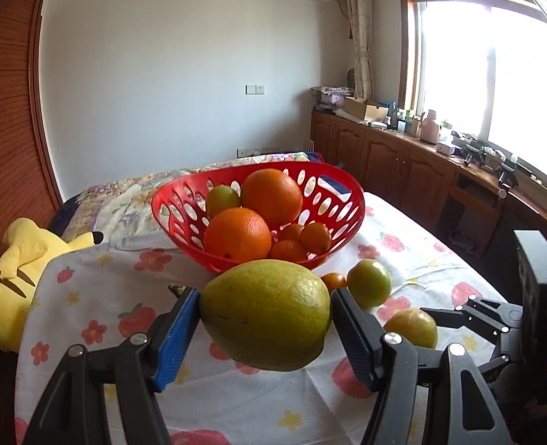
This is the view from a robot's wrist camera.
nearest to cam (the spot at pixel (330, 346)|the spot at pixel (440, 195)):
The spot at pixel (330, 346)
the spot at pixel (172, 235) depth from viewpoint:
184 mm
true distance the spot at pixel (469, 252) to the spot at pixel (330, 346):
1526 mm
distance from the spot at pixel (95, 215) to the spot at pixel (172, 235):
939 mm
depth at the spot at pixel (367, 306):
236 mm
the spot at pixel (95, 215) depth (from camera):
817 mm
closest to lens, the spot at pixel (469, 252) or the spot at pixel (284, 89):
The spot at pixel (469, 252)
